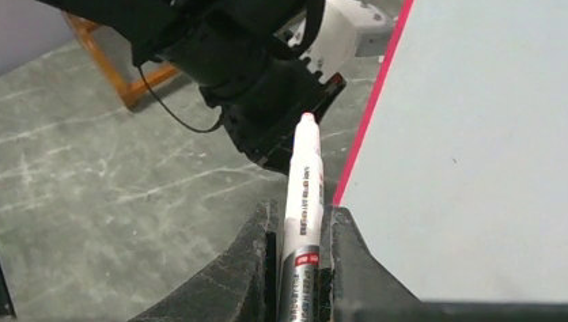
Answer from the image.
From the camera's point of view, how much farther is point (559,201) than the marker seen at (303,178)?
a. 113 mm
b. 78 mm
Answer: a.
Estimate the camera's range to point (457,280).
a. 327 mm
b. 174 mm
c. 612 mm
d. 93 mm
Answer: a.
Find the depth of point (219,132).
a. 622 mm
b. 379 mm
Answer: a.
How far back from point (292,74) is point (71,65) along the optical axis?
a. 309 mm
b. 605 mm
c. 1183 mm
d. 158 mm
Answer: a.
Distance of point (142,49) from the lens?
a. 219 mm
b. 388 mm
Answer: b.
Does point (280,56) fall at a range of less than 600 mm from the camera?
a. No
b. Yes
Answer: b.
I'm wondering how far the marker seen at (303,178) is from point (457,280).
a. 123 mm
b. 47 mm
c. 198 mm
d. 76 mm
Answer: c.
